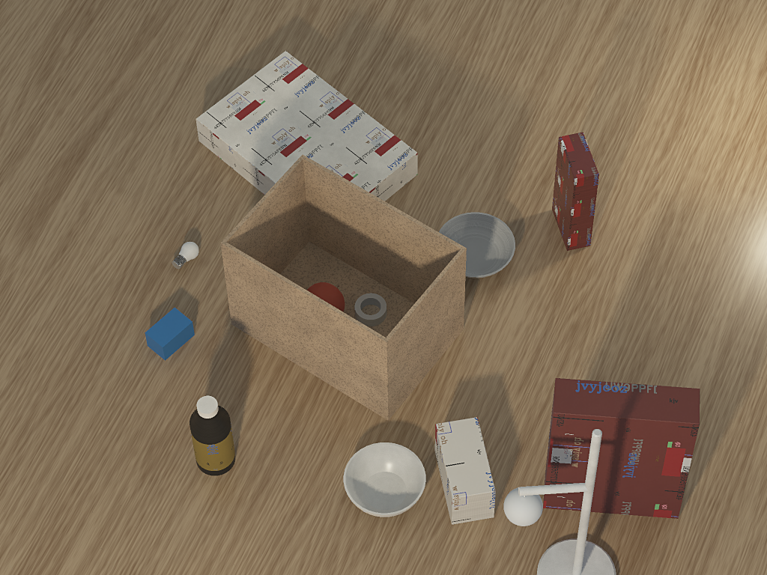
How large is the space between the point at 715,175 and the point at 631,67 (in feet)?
0.849

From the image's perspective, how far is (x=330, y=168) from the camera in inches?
130.92

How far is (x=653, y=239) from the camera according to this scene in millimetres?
3314

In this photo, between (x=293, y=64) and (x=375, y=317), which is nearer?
(x=375, y=317)

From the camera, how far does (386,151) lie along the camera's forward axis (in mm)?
3343

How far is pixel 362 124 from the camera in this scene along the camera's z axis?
337.5 centimetres

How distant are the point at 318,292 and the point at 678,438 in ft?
2.094

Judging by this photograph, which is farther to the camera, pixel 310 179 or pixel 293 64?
pixel 293 64

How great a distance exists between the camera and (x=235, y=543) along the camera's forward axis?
3.022 m

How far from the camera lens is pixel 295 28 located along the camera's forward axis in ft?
11.715

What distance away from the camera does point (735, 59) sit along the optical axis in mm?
3520

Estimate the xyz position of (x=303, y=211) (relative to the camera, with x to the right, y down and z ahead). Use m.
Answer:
(-0.124, -0.118, 3.237)

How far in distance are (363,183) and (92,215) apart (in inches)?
17.43

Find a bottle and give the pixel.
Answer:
[212, 437]

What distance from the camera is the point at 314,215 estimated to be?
324.3 cm

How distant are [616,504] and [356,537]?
1.247 ft

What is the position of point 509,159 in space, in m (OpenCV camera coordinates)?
(0.207, -0.210, 3.407)
